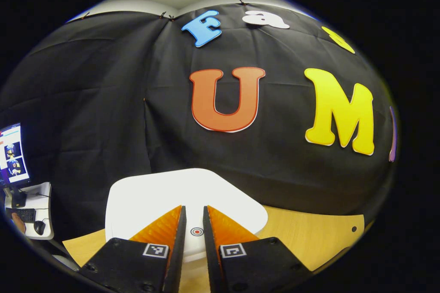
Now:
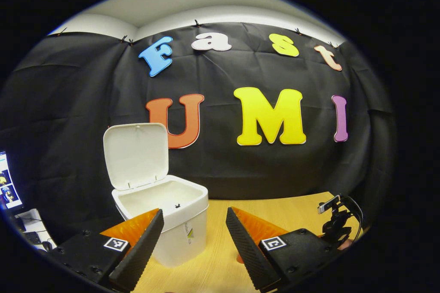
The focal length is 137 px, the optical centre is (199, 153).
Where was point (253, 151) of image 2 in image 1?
[322, 152]
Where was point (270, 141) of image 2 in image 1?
[343, 144]
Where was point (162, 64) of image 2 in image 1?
[210, 35]
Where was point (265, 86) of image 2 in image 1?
[339, 74]
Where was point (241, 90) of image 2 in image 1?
[313, 71]
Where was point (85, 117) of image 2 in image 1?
[117, 88]
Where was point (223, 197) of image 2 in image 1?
[267, 203]
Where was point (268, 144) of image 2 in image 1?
[339, 147]
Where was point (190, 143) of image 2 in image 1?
[243, 127]
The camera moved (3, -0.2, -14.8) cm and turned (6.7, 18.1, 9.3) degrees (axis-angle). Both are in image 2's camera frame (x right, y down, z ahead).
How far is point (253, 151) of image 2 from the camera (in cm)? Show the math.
Match in image 1: (322, 152)
Lens distortion: too large to triangulate
Depth by eye ≈ 56.2 cm
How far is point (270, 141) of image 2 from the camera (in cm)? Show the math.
Match in image 1: (343, 144)
Lens distortion: too large to triangulate
Depth by eye ≈ 53.3 cm
